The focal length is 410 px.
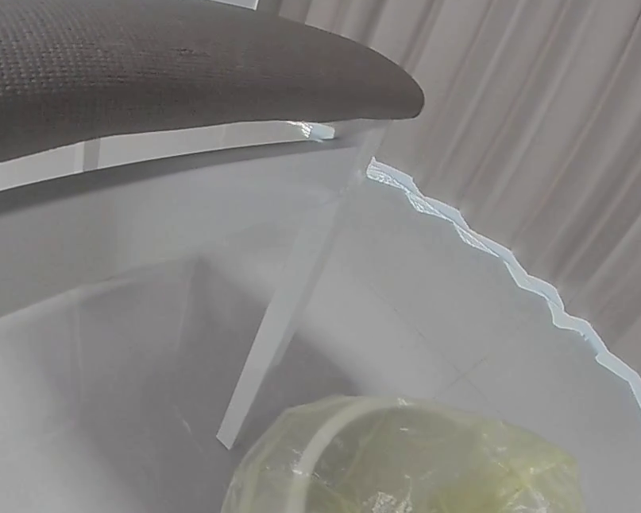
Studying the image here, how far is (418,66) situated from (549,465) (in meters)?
1.466

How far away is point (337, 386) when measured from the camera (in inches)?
25.27

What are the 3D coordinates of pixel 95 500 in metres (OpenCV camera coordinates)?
(-0.237, 0.261, 0.348)

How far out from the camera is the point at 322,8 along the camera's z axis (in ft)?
5.558

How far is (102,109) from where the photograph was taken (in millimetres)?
98

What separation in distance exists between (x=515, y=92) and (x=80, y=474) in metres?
1.541

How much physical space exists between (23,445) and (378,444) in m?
0.399

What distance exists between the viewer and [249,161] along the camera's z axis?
19.3 centimetres

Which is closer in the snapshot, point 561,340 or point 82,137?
point 82,137

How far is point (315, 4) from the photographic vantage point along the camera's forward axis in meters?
1.710

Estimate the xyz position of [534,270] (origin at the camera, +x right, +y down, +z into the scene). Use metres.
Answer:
(0.706, 0.029, 1.326)

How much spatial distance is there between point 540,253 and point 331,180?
125.1 centimetres

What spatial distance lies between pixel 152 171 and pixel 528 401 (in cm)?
90.5

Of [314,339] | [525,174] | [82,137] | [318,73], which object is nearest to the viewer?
[82,137]

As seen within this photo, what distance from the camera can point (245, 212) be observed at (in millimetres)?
220

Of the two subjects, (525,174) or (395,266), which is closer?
(395,266)

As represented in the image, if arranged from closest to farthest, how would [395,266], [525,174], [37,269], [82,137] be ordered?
[82,137] → [37,269] → [395,266] → [525,174]

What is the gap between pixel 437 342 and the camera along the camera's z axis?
2.802ft

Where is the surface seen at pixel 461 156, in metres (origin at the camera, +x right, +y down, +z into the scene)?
(0.494, -0.354, 1.452)

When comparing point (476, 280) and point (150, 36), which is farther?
point (476, 280)

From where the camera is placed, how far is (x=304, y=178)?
0.816 feet

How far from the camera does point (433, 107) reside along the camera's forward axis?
1.503 meters

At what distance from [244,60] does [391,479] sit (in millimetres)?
261
